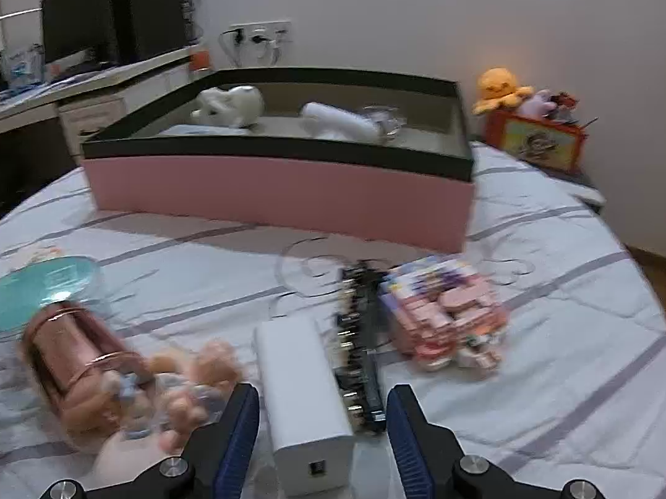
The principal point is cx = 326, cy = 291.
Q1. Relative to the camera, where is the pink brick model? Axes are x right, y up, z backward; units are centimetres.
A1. (5.0, -0.6, -14.7)

